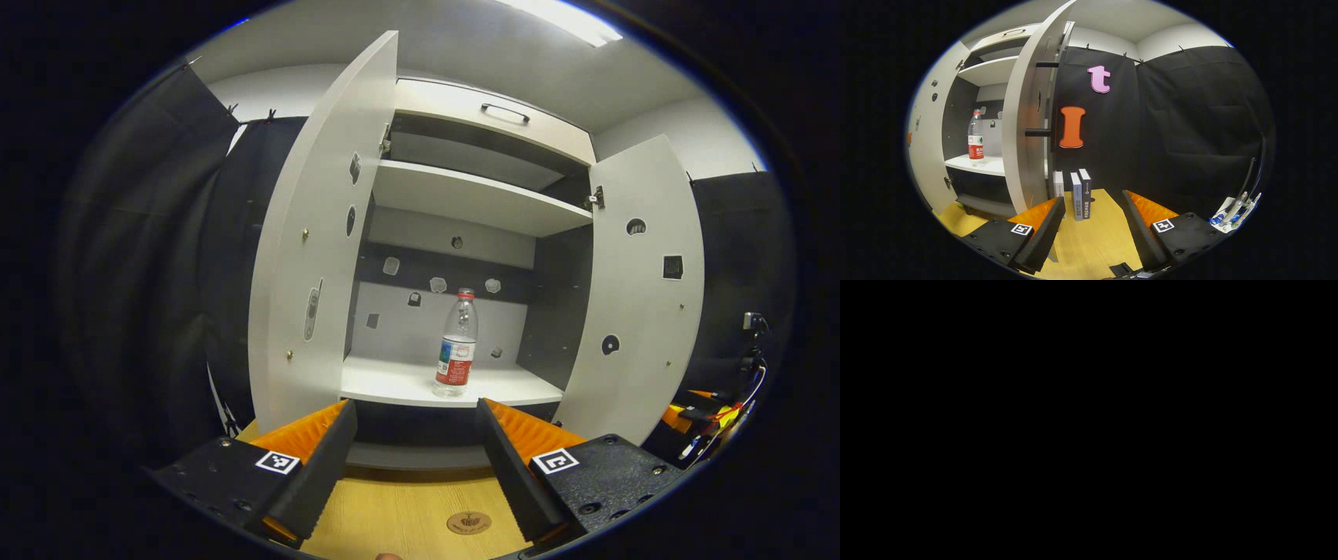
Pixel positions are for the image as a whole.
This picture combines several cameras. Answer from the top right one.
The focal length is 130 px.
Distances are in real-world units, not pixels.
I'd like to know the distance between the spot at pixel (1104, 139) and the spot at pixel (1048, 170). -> 23.9 inches
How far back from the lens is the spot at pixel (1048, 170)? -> 13.0 inches
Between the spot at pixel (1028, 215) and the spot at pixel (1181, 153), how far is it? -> 34.5 inches
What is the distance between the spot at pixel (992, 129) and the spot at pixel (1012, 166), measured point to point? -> 24.9 inches
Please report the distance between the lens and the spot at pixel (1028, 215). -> 3.5 inches
